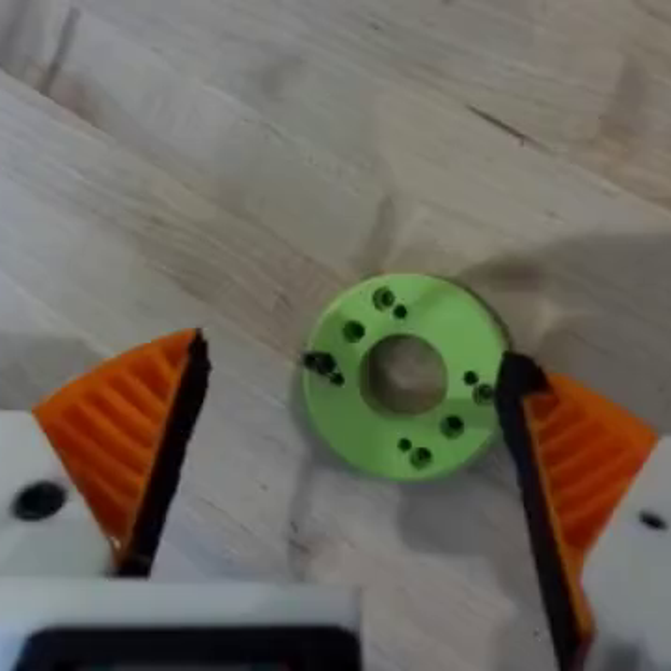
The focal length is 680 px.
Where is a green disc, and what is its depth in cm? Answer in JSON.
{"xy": [401, 446], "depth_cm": 28.9}
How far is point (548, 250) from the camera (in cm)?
28.5
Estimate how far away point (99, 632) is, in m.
0.11
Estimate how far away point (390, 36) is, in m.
0.30
